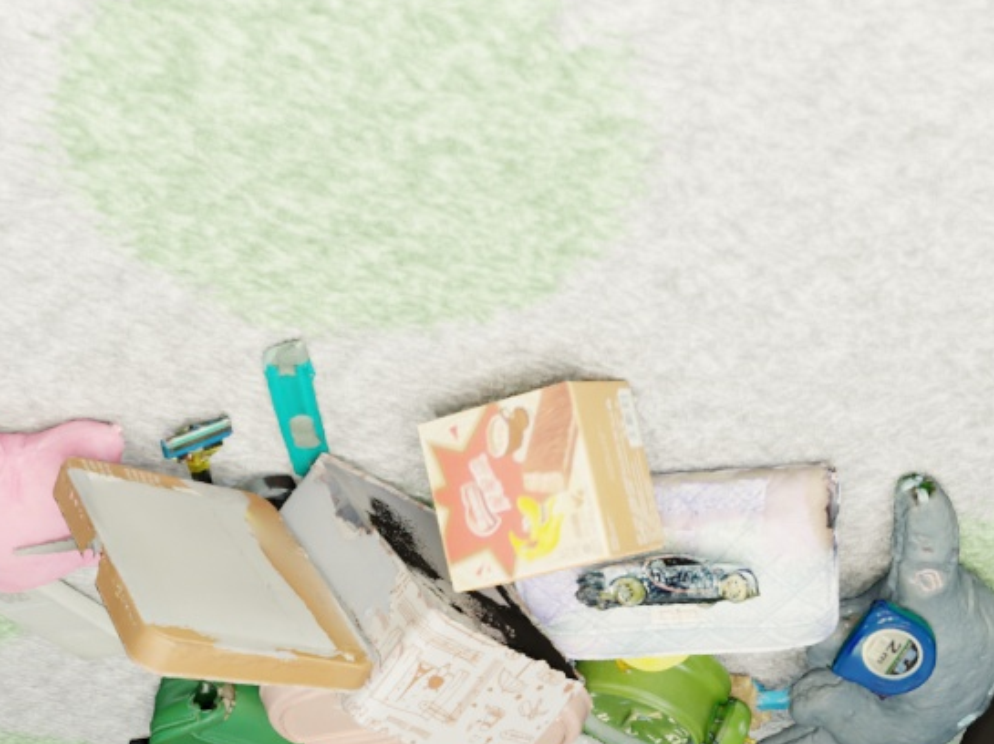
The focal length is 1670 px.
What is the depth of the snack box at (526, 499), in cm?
89.0
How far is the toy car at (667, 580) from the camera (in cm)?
92.4
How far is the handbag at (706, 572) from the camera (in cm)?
100.5
